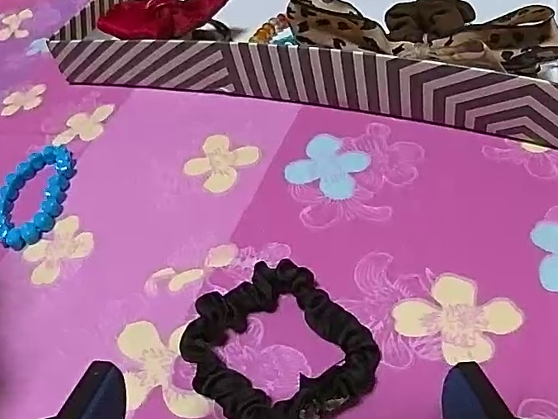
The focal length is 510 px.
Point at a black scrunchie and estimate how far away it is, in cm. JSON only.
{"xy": [323, 394], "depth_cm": 15.6}
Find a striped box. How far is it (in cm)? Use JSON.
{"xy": [479, 99], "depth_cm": 21.3}
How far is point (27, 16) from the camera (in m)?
0.43
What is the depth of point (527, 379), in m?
0.15
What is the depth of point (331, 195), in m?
0.22
